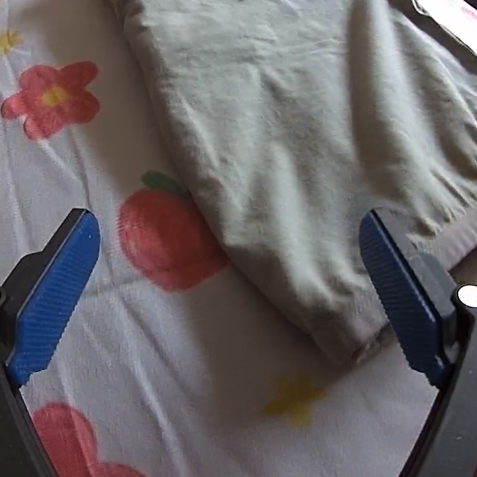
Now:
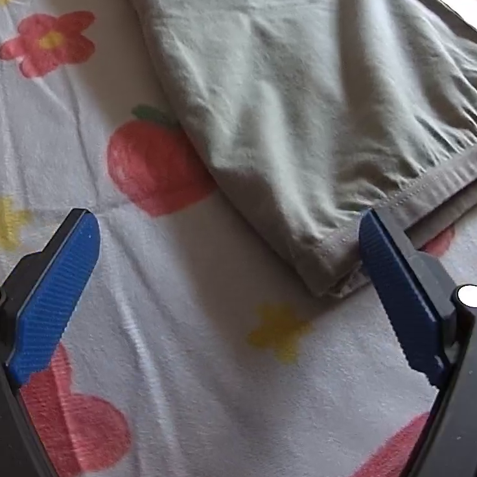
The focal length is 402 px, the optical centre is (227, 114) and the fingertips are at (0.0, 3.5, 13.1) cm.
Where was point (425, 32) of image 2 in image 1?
[437, 74]
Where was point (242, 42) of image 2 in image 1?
[251, 99]
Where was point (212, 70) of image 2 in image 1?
[221, 135]
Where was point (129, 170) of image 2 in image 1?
[141, 243]
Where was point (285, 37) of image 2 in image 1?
[295, 91]
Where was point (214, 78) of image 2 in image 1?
[224, 144]
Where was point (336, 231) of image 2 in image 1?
[353, 300]
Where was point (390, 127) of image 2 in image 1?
[405, 187]
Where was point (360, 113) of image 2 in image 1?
[374, 173]
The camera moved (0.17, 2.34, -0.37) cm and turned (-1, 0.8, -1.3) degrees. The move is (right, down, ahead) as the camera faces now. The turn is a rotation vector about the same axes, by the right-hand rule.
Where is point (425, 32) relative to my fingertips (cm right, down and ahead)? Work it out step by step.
Match in image 1: (437, 74)
Lens distortion: too large to triangulate
Depth ≈ 20.2 cm
Right of the camera ≈ 11.1 cm
Down from the camera ≈ -4.6 cm
From the fingertips = (right, down, depth) - fingertips = (11.1, -4.6, 20.2) - (0.0, 3.5, 13.1) = (11.1, -8.1, 7.1) cm
Between the fingers? no
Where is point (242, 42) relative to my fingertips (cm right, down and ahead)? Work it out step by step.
Match in image 1: (251, 99)
Lens distortion: small
With the camera's turn undone = (251, 99) rotated by (1, -0.8, 1.3) degrees = (246, 92)
Disparity in y = 92 - 42 = 50 px
Pixels from centre = 92 - 114 = -22 px
Depth = (focal length × move down - pixels from centre × move ahead) / disparity = (402 × 2.34 - (-22) × (-0.37)) / 50 = (940.68 - 8.14) / 50 = 932.54 / 50 = 18.7 cm
Right of the camera = (x - centre x) × depth / focal length = (242 - 227) × 18.7 / 402 = 0.7 cm
Down from the camera = (y - centre y) × depth / focal length = (42 - 114) × 18.7 / 402 = -3.3 cm
From the fingertips = (right, down, depth) - fingertips = (0.7, -3.3, 18.7) - (0.0, 3.5, 13.1) = (0.7, -6.8, 5.6) cm
Between the fingers? no
